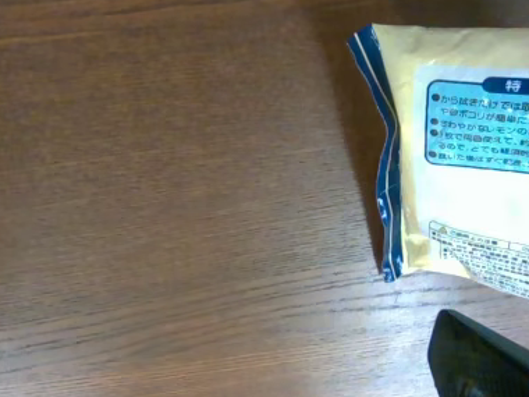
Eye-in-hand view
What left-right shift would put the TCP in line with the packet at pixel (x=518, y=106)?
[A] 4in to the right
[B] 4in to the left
A
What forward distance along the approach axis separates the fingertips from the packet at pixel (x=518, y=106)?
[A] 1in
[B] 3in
B
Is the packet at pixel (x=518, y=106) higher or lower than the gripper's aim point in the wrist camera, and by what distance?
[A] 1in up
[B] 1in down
A
